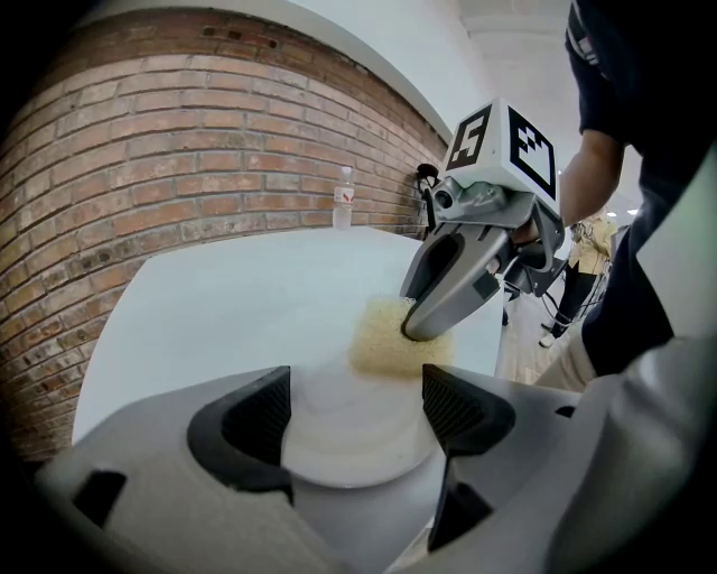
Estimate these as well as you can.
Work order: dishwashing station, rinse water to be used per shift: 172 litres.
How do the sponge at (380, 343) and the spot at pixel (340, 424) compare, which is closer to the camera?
The spot at pixel (340, 424) is closer to the camera.
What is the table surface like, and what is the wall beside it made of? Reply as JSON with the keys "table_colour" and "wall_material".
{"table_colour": "white", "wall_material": "brick"}
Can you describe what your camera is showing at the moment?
Your gripper is holding a white plate over a white table, while a second gripper with black-and-white square markers presses a pale yellow sponge against it. A clear bottle stands at the far side of the table in front of a brick wall. A person in dark clothing is on the right, and someone else is partly visible in the background.
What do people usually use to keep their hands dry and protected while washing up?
Rubber gloves
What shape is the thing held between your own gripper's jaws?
Round and flat
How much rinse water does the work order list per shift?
The work order lists 172 litres of rinse water per shift.
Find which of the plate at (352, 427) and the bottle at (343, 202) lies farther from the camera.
The more distant is the bottle.
